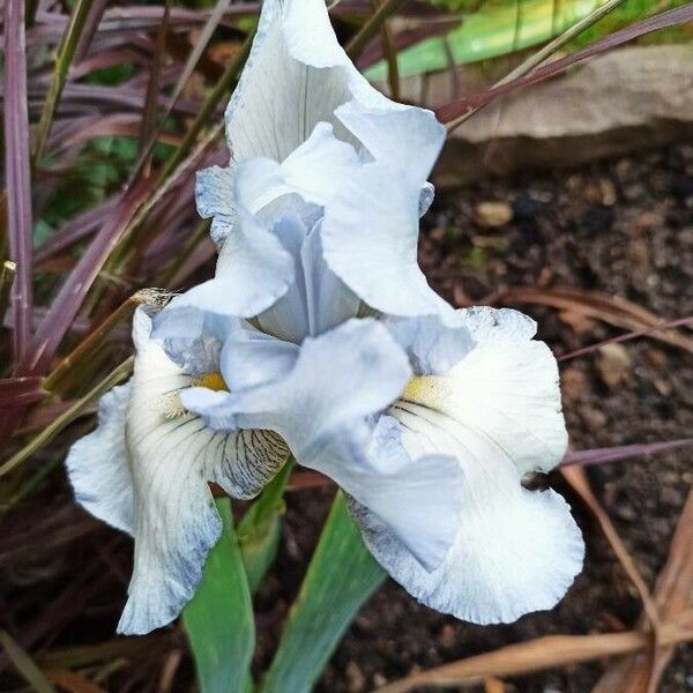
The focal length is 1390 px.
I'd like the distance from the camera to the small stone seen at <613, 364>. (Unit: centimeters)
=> 47.2 centimeters
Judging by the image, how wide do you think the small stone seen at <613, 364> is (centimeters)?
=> 1.2 centimeters
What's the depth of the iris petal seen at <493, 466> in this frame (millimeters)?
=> 298 millimeters
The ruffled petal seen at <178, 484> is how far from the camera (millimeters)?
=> 300 millimeters
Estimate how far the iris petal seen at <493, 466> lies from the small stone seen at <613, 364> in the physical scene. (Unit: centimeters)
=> 18.5 centimeters
